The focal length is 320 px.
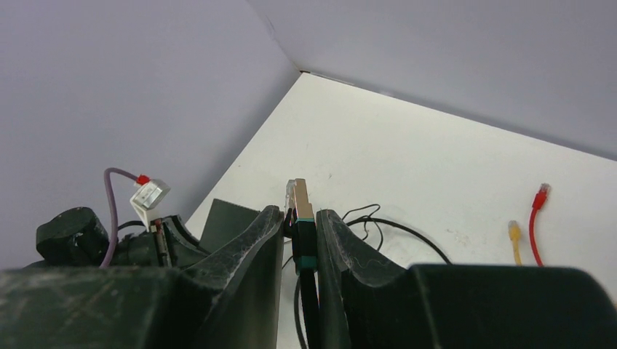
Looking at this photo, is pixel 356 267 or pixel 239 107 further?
pixel 239 107

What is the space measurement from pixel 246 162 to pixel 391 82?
0.422 m

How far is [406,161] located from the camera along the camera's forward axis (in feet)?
2.000

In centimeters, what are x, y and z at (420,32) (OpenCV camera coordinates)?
(17.6, -21.9, 48.5)

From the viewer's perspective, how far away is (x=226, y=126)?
86.8 centimetres

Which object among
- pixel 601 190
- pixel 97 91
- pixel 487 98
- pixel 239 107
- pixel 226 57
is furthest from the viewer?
pixel 239 107

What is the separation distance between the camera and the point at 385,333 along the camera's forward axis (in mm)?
48

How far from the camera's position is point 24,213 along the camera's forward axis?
25.31 inches

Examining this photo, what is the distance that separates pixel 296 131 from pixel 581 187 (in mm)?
569

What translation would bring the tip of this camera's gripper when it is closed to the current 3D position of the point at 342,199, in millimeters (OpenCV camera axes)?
(76, 34, 493)

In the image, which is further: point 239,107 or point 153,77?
point 239,107

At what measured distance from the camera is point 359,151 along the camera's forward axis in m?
0.679

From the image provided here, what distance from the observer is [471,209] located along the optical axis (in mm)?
509

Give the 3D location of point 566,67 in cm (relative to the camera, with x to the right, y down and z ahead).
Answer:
(31.3, -12.8, 37.5)

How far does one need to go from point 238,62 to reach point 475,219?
2.158 ft

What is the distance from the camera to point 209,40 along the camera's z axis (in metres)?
0.751

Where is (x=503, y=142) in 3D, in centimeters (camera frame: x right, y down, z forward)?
(33.7, -5.4, 53.4)

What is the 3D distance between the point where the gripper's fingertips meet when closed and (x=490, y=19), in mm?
392

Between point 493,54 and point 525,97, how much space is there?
0.286 ft

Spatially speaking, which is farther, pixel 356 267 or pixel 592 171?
pixel 592 171

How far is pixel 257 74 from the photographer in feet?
2.848

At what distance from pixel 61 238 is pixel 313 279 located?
414mm

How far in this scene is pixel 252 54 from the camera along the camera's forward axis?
0.836 meters

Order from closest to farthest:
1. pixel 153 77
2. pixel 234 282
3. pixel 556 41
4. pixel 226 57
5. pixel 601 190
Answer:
pixel 234 282 < pixel 556 41 < pixel 601 190 < pixel 153 77 < pixel 226 57

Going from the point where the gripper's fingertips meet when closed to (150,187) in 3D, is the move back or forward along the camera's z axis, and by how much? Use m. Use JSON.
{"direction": "forward", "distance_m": 0.309}

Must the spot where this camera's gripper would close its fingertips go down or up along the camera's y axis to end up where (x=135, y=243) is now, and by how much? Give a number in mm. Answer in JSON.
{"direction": "down", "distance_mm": 80}

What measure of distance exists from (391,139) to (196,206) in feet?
1.886
